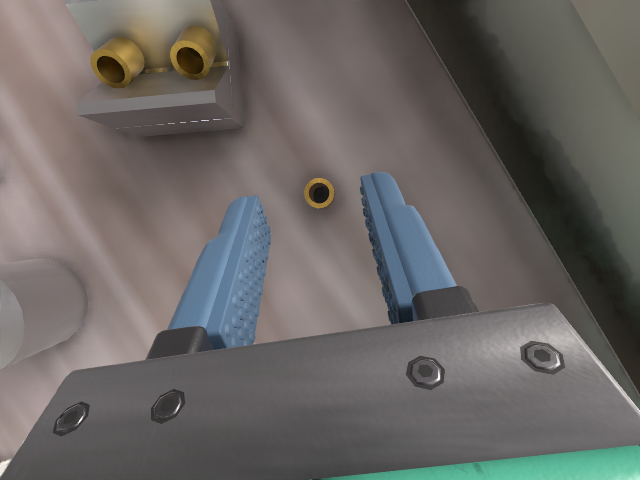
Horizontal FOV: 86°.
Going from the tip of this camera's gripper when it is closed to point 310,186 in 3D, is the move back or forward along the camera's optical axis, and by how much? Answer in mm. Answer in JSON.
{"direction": "forward", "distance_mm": 39}

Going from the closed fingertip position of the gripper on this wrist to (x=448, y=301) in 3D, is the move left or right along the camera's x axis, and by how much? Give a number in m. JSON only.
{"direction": "right", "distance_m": 0.025}

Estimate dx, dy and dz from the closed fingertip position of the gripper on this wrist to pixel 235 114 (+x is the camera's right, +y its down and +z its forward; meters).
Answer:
(-0.039, -0.049, 0.045)

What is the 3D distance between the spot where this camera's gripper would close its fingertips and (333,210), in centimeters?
6.2

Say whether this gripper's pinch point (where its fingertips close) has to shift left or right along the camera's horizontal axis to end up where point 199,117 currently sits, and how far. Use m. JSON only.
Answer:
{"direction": "left", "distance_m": 0.053}

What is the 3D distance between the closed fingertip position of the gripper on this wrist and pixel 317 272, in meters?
0.070

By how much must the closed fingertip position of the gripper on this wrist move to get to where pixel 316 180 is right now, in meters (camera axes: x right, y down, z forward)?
(0.001, -0.016, 0.039)

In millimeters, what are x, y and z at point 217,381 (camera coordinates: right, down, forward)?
(-15, 20, 49)

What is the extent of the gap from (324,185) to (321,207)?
1.6cm

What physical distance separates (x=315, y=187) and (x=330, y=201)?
1.9 centimetres

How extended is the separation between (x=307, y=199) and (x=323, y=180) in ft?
0.038

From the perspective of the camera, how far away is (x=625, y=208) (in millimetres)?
160

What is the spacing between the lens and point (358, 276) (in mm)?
183

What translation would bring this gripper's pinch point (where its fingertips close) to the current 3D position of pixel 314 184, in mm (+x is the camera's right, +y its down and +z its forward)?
(0, -15, 41)

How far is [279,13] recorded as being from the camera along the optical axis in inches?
6.93

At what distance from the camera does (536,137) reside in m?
0.191

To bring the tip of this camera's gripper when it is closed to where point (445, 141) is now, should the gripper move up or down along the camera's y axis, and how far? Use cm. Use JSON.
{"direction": "up", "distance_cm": 3.9}

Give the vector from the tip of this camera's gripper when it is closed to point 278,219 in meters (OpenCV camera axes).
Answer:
(-0.020, 0.001, 0.063)

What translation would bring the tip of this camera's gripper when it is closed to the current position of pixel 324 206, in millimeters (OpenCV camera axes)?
(4, -4, 39)

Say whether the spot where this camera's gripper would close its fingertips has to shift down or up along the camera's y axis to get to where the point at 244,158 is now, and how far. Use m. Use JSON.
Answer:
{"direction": "up", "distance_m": 0.032}
